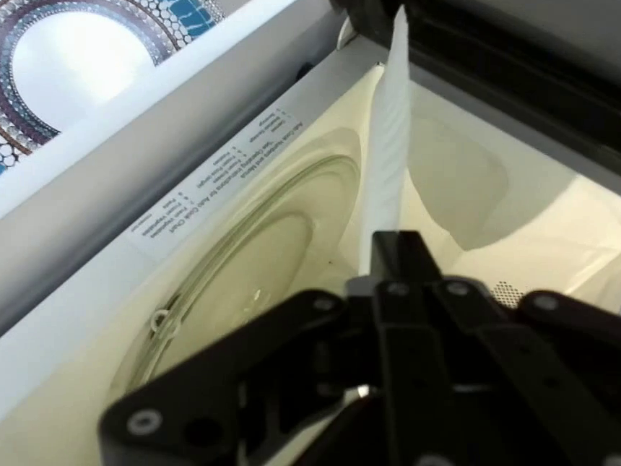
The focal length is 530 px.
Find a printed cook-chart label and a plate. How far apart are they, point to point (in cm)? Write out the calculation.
Printed cook-chart label: pixel (231, 167), depth ≈ 30.8 cm
Plate: pixel (22, 29), depth ≈ 64.9 cm
Difference across the image ≈ 35.6 cm
Depth difference = 64.9 - 30.8 = 34.1 cm
Total distance = √(difference across the image² + depth difference²) = √(35.6² + 34.1²) = 49.3 cm
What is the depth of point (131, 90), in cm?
27.5
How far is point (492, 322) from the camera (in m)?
0.111
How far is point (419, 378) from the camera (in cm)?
9.0
